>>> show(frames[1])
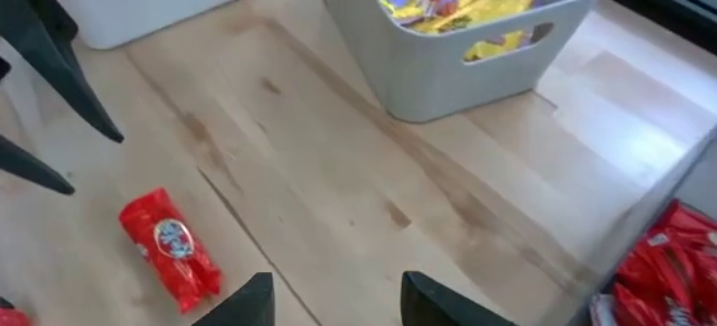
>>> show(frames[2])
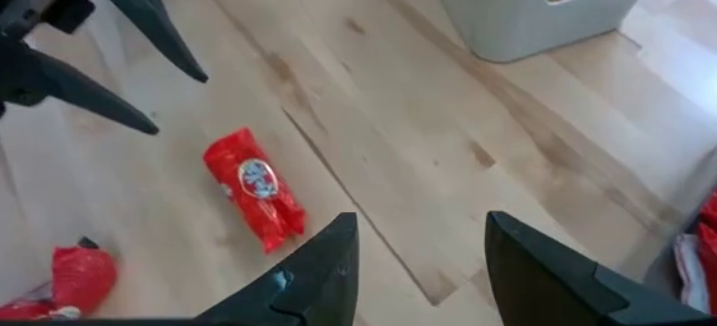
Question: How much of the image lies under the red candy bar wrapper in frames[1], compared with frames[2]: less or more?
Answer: Less

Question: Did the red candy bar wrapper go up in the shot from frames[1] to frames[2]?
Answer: Yes

